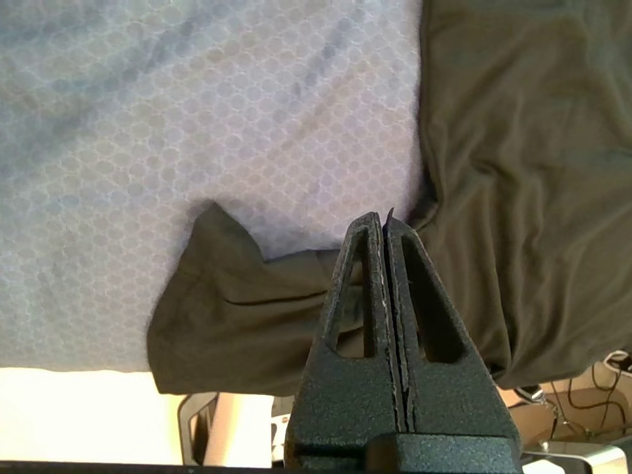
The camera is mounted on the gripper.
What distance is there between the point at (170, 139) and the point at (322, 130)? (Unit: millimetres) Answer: around 70 mm
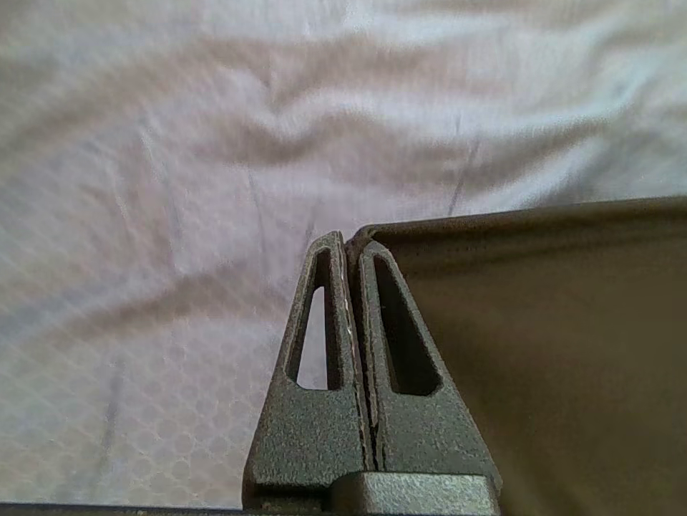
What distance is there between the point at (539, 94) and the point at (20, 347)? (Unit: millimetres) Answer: around 303 mm
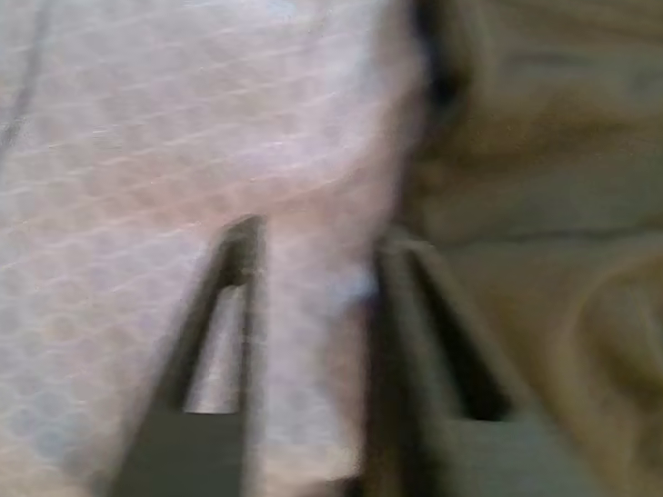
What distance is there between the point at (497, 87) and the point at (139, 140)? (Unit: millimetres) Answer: around 99 mm
